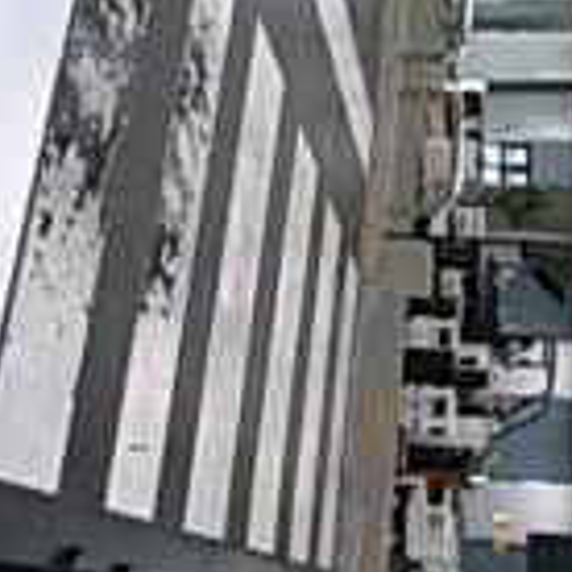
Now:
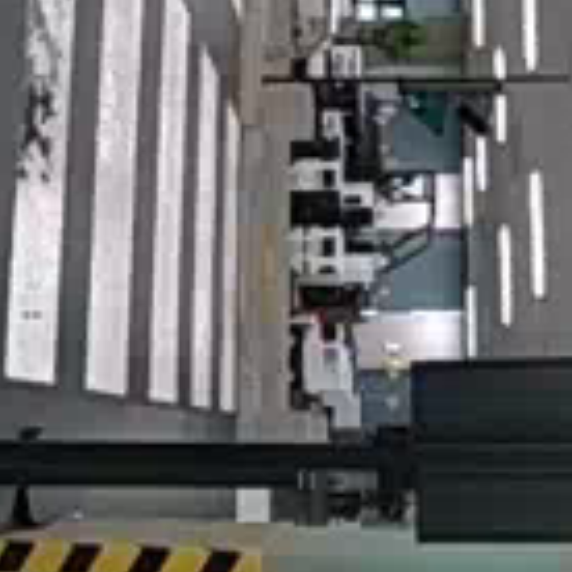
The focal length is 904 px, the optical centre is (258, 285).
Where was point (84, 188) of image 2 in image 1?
[202, 326]
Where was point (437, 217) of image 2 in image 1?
[555, 385]
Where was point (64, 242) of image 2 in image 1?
[177, 378]
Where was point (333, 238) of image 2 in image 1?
[446, 398]
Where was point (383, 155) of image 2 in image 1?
[501, 318]
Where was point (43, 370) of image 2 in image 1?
[142, 506]
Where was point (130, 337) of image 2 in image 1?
[233, 479]
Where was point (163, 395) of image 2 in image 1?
[260, 545]
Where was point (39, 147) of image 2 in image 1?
[163, 282]
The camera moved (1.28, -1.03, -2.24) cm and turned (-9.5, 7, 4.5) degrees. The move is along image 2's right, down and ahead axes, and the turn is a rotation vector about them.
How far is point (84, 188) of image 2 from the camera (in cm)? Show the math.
Same point in image 1: (202, 326)
Lens distortion: small
Without the rotation = (202, 326) rotated by (9.5, -7, -4.5) degrees = (86, 184)
Parallax in y = 184 - 188 = -4 px, too small to triangulate
Depth: about 338.7 cm
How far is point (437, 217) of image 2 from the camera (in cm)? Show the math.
Same point in image 1: (555, 385)
Lens distortion: small
Without the rotation = (555, 385) rotated by (9.5, -7, -4.5) degrees = (437, 215)
Parallax in y = 215 - 217 = -2 px, too small to triangulate
Depth: about 1088.4 cm
